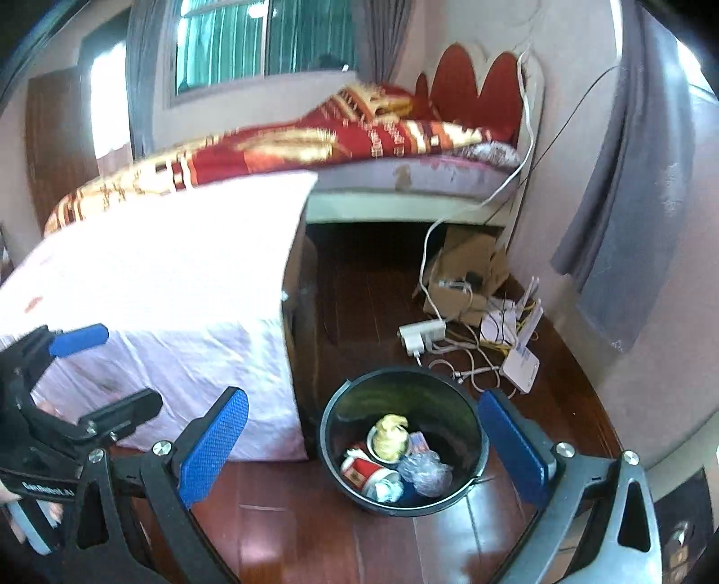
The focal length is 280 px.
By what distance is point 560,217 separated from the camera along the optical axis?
0.672 metres

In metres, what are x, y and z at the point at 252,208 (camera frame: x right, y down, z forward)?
(-0.196, -0.180, 0.440)

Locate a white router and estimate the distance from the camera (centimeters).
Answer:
(521, 364), 68.9 centimeters

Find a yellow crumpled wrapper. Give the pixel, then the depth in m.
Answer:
[389,434], 0.471 m

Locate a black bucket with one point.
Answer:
(405, 387)

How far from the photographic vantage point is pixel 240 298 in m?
0.251

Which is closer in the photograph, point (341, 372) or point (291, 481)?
point (291, 481)

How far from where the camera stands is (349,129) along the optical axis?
0.681 meters

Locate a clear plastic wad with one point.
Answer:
(425,470)

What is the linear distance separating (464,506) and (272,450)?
0.418 meters

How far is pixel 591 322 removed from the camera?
16.76 inches

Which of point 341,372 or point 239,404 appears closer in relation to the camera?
point 239,404

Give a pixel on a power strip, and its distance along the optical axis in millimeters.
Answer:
(423, 335), 763 millimeters

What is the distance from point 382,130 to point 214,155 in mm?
496

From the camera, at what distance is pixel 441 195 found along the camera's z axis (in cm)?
80.3

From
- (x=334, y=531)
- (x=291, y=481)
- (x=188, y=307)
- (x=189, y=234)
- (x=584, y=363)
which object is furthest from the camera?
(x=584, y=363)

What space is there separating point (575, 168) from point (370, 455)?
934 mm

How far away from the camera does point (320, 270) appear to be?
1.077 m

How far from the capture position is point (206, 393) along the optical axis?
1.056 ft

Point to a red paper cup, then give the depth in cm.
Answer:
(360, 470), 39.6 cm

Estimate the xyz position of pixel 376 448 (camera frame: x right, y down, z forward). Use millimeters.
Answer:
(26, 261, 474)

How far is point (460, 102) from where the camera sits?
1000mm

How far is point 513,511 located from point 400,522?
0.868ft
